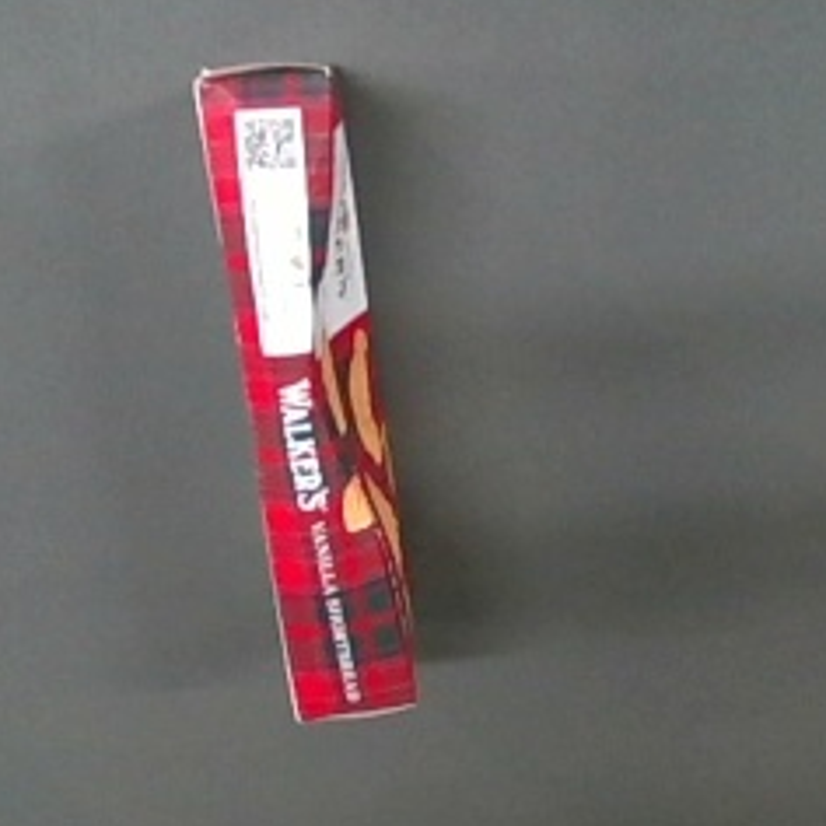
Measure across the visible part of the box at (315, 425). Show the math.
True span ~ 20.9 cm
Edge pixels: (264, 67), (357, 715)
Span in the image = sqrt((357 - 264)**2 + (715 - 67)**2) = 655 px
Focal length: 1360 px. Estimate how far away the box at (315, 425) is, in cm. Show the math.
Distance = focal length * true span / span in the image = 1360 * 20.9 / 655 = 43.4 cm
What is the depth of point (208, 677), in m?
0.562
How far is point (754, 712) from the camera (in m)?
0.565
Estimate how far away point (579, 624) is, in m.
0.554
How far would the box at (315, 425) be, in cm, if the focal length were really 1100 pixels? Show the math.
Distance = focal length * true span / span in the image = 1100 * 20.9 / 655 = 35.1 cm
